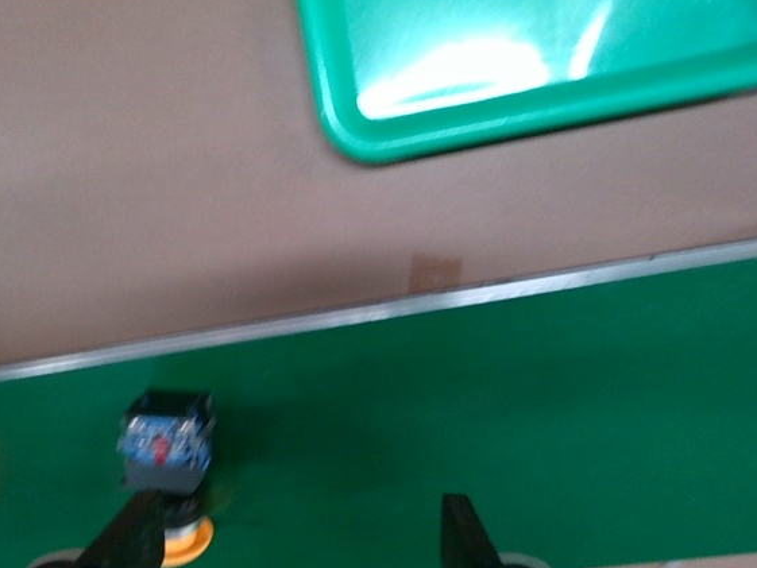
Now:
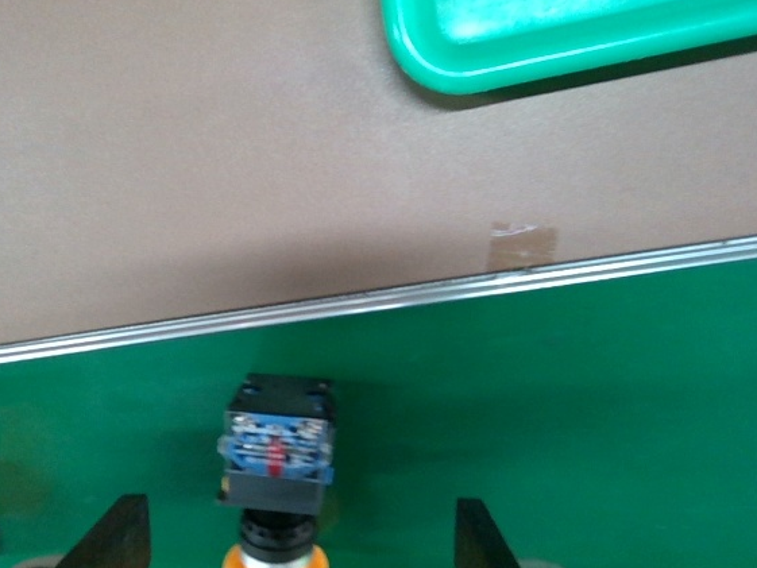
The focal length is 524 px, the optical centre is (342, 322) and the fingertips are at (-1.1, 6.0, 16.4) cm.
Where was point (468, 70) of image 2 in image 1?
[383, 141]
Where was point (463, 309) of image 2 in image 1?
[377, 325]
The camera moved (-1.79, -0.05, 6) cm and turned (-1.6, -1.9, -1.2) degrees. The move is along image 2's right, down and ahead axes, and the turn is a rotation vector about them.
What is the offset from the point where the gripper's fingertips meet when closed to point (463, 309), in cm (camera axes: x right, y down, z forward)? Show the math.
Match in image 1: (377, 325)
Lens distortion: small
Corrected for the turn = (377, 325) rotated by (1.6, 1.9, 1.2) degrees = (395, 311)
Disparity in x = 395 - 463 = -68 px
Pixels from centre = 395 - 342 = 53 px
Depth = (focal length * move right - pixels from centre * move ahead) / disparity = (524 * (-1.79) - 53 * 6) / (-68) = (-937.96 - 318) / (-68) = -1255.96 / (-68) = 18.5 cm
Right of the camera = (x - centre x) * depth / focal length = (463 - 342) * 18.5 / 524 = 4.3 cm
Down from the camera = (y - centre y) * depth / focal length = (309 - 322) * 18.5 / 524 = -0.5 cm
From the fingertips = (right, down, depth) - fingertips = (4.3, -0.5, 18.5) - (-1.1, 6.0, 16.4) = (5.4, -6.5, 2.1) cm
Would the fingertips close on that exact spot? no
